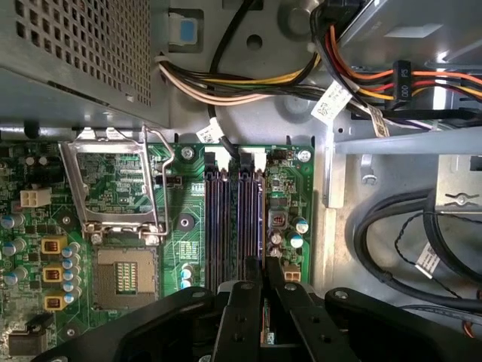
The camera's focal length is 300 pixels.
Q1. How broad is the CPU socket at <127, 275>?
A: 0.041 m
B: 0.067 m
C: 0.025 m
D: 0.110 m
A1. A

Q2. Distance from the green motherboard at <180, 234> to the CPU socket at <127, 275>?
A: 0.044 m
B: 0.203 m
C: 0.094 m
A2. A

